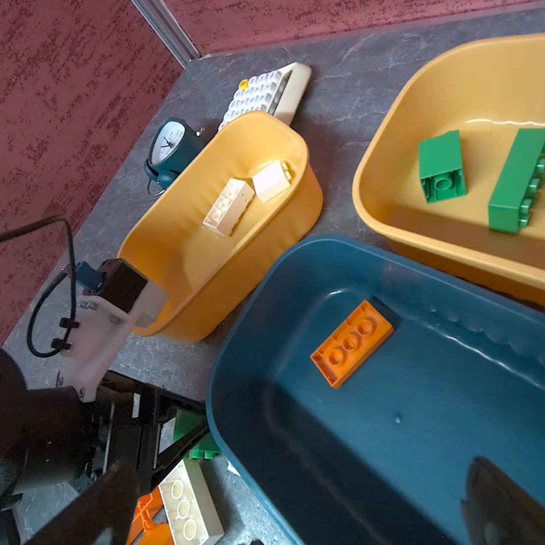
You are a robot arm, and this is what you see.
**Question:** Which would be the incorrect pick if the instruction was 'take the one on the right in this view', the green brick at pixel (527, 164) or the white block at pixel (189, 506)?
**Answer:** the white block

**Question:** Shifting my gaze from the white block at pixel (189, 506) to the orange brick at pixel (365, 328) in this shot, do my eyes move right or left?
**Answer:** right

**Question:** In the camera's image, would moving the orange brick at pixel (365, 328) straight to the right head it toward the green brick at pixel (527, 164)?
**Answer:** yes

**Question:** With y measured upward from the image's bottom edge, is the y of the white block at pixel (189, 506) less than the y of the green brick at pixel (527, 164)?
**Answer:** yes

